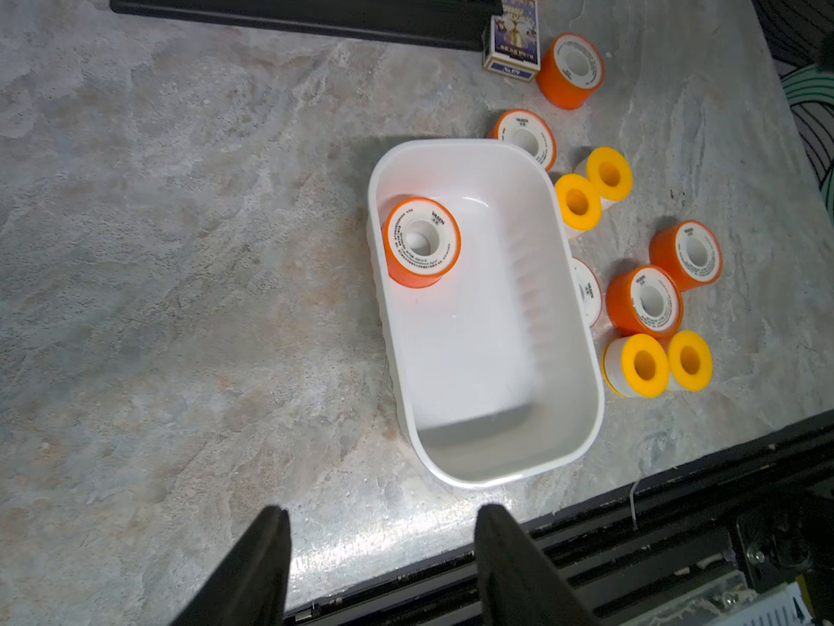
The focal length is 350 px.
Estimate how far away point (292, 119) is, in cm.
31.6
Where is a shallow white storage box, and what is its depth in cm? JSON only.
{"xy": [489, 337], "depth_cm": 32.0}
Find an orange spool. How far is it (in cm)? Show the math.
Pixel: (687, 253)
Edge pixels: (676, 226), (696, 287)
Span in pixels = sqrt((696 - 676)**2 + (287 - 226)**2) = 64 px
True span ~ 6.4 cm
Distance from the camera = focal length * true span / span in pixels = 350 * 6.4 / 64 = 35.0 cm
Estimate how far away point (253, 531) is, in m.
0.082
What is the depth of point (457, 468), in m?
0.272
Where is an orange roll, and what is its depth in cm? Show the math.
Pixel: (645, 307)
Edge pixels: (606, 302), (682, 302)
Span in pixels = 682 - 606 = 76 px
True span ~ 7.8 cm
Distance from the camera = focal length * true span / span in pixels = 350 * 7.8 / 76 = 35.9 cm
